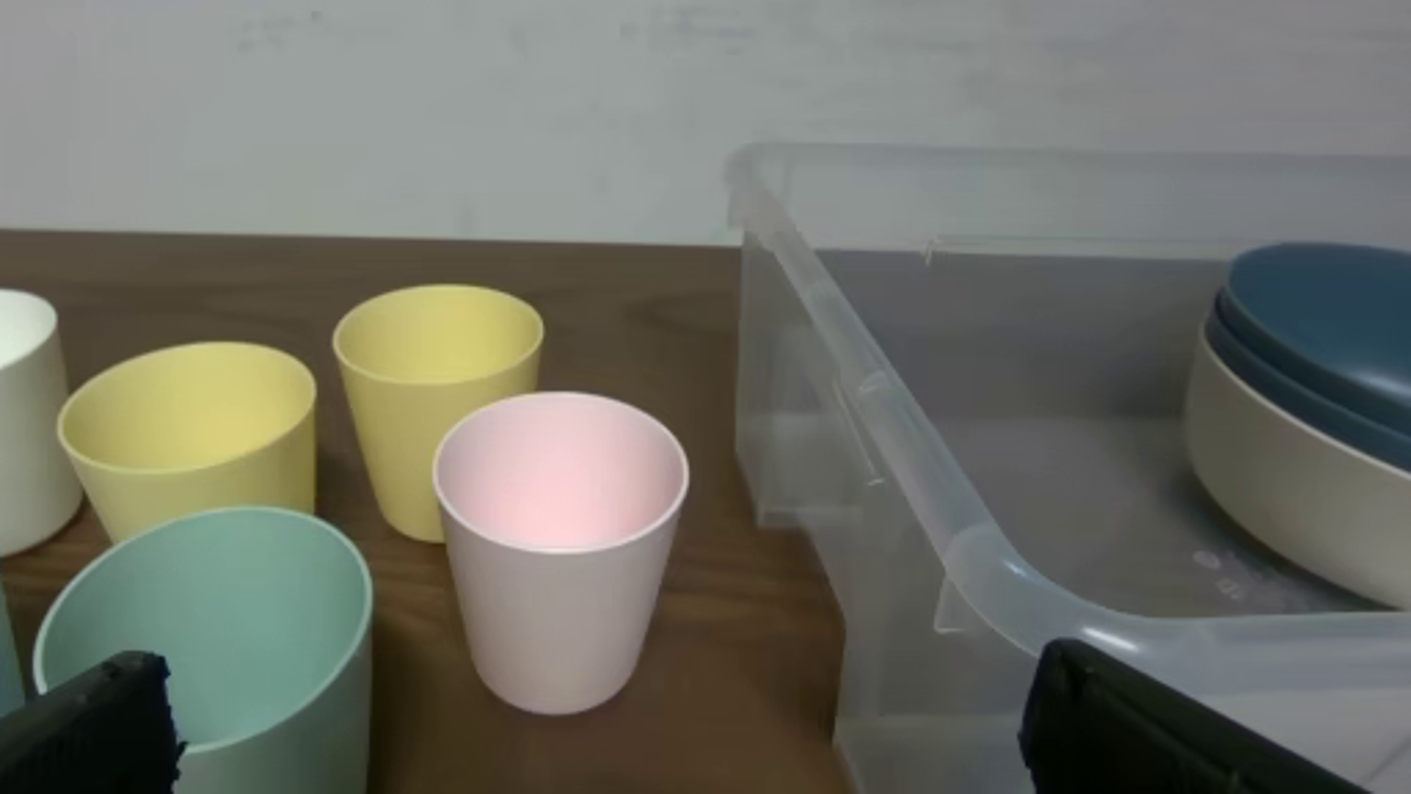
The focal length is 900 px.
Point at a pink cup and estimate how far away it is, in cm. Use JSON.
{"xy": [560, 461], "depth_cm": 30.4}
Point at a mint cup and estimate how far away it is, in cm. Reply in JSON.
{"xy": [235, 594], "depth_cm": 25.3}
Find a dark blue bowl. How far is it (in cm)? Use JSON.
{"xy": [1337, 310], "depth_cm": 32.9}
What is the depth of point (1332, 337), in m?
0.31
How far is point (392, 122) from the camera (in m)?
0.56
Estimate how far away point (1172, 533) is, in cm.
36.2
